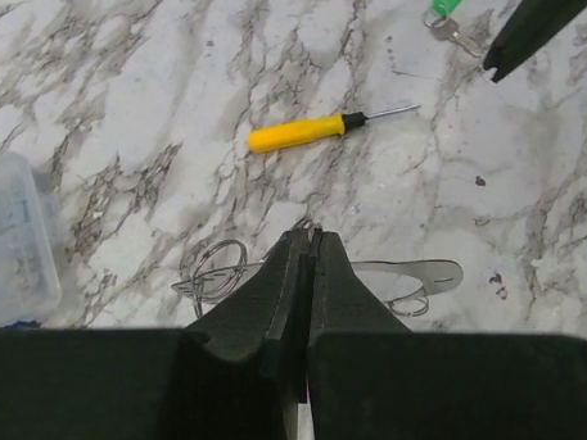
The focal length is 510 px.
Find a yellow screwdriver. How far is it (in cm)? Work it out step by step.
Location: (301, 132)
Edges: (248, 144), (418, 107)
Span in the image = sqrt((418 - 248)^2 + (144 - 107)^2) = 174 px
True span: about 14.7 cm
Depth = focal length * true span / span in the image = 510 * 14.7 / 174 = 43.1 cm
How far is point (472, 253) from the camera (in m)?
0.391
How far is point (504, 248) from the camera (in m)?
0.391
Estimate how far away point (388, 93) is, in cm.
44.2
